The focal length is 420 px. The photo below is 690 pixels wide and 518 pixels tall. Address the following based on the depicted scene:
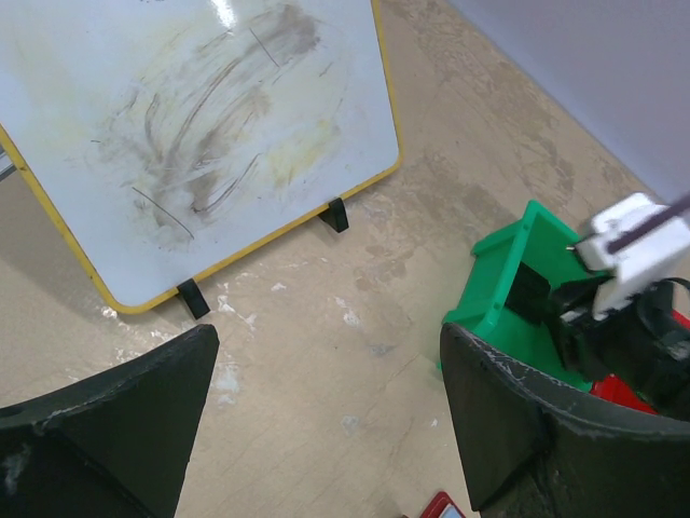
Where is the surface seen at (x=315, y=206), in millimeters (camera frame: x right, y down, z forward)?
(-31, -50, 376)

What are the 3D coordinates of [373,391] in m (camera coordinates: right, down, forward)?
(0.021, 0.115, 0.377)

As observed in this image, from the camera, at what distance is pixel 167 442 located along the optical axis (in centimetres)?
10.6

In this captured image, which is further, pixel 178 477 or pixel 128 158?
pixel 128 158

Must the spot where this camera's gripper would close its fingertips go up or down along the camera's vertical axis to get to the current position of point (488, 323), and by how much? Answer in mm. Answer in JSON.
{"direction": "down", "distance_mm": 26}

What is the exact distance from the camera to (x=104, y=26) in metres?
0.25

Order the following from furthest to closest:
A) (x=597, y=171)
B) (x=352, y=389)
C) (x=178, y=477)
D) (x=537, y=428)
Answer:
1. (x=597, y=171)
2. (x=352, y=389)
3. (x=178, y=477)
4. (x=537, y=428)

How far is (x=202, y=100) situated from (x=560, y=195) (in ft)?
1.48

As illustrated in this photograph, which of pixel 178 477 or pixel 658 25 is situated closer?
pixel 178 477

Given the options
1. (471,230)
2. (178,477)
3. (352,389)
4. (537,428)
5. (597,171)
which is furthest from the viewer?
(597,171)

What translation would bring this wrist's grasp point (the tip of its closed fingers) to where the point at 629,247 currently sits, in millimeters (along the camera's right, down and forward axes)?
(174, -34, 99)

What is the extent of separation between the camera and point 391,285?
1.357 ft

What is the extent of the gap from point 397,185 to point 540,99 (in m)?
0.29

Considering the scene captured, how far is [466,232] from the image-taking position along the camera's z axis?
18.36 inches

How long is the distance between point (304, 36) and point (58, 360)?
1.000 feet

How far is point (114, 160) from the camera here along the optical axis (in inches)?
10.55

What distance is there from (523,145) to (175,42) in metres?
0.43

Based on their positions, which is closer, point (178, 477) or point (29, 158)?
point (178, 477)

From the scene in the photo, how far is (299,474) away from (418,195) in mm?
295

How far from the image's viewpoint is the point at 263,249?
0.38 m

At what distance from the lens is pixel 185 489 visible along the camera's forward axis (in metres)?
0.30

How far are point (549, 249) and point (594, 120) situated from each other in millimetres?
297

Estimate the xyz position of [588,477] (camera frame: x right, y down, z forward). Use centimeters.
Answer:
(3.4, 3.1, 5.9)

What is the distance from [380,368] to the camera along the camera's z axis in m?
0.39

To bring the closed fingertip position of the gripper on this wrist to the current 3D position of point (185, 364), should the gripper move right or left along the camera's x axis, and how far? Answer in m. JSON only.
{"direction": "left", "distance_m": 0.038}

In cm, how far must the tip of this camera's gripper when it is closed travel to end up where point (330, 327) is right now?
23.3

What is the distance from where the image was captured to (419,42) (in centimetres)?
52.6
